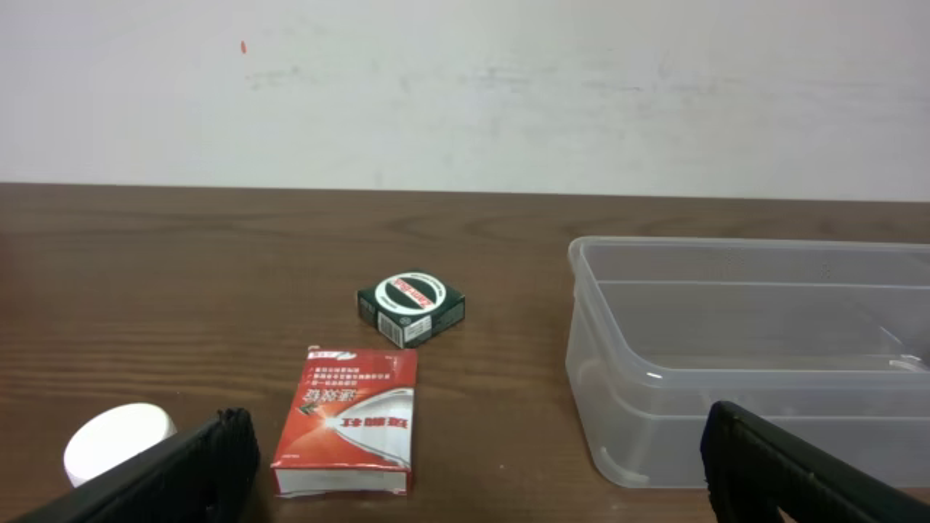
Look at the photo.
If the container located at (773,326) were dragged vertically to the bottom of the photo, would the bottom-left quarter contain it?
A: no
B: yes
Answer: A: no
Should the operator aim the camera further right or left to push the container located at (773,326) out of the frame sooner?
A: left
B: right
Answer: A: left
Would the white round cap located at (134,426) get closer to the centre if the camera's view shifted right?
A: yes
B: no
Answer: B: no
